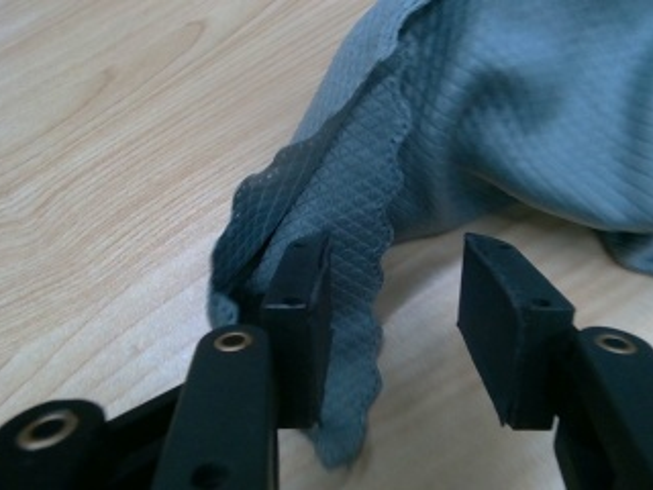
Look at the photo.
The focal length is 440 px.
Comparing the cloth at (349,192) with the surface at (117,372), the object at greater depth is the surface at (117,372).
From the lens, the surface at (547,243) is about 12.0 cm away.
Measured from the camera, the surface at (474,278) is 8.8 cm away.
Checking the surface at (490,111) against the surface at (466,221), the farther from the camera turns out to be the surface at (466,221).
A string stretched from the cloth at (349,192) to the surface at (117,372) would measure 9.3 cm.
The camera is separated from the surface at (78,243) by 15.4 cm.
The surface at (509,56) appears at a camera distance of 9.7 cm.
